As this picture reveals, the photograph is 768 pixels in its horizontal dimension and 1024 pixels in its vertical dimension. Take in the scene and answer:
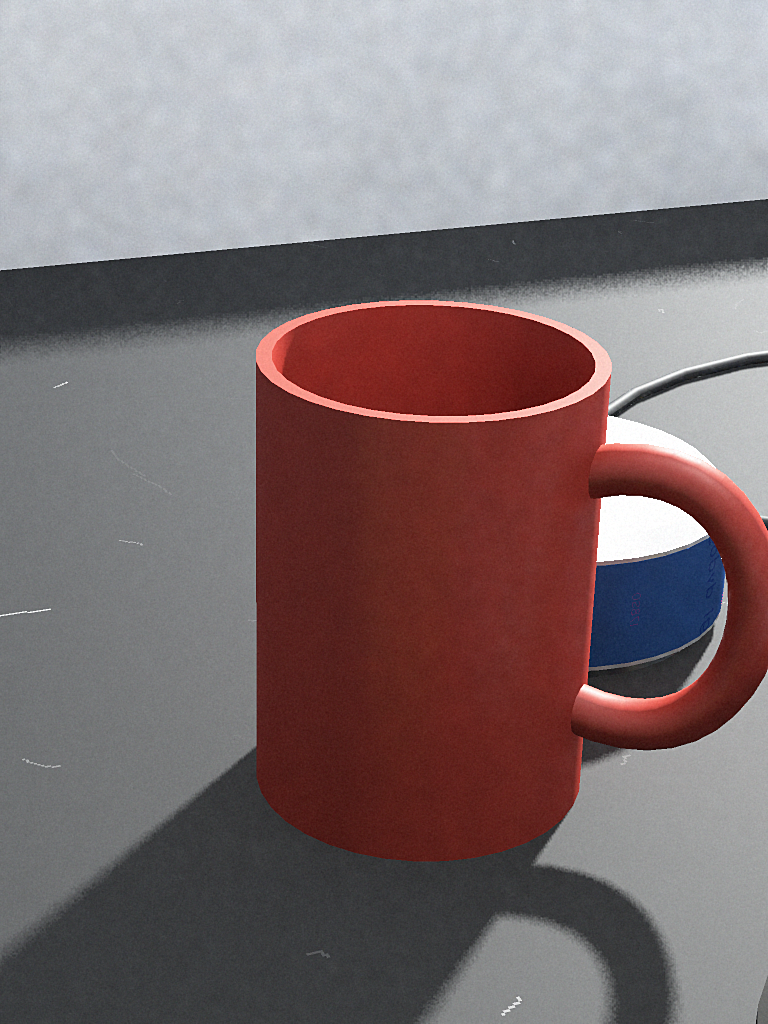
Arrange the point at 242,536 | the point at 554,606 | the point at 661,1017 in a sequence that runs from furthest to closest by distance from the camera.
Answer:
the point at 242,536 > the point at 554,606 > the point at 661,1017

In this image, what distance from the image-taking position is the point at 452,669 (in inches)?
14.39

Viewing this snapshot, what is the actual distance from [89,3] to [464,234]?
16.9 centimetres

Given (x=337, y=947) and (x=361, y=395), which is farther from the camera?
(x=361, y=395)

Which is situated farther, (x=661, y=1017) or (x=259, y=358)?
(x=259, y=358)

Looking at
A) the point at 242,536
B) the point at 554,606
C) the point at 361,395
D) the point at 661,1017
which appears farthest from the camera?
the point at 242,536

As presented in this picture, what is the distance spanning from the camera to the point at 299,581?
36.9 cm

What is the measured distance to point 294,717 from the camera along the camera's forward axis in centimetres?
38.2

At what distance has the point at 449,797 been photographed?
0.377 metres

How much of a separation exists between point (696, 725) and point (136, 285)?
0.373m

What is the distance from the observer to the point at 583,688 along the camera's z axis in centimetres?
39.0

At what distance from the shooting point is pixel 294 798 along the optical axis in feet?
1.278

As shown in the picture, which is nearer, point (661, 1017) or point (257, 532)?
point (661, 1017)

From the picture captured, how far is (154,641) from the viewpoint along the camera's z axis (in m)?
0.461

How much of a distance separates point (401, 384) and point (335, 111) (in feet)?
1.147

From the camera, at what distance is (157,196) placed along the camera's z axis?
0.723 meters

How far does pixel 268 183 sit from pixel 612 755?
37.3 centimetres

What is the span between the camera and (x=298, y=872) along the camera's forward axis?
37.8 cm

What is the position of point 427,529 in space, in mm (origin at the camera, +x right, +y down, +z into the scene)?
(8, 3, 354)

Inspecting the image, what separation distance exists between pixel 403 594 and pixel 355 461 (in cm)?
2.6

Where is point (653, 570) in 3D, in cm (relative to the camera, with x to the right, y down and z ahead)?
(5.9, 1.3, 43.9)

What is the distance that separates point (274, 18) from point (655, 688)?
1.173 feet

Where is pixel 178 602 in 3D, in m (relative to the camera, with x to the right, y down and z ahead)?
(-0.049, 0.022, 0.479)
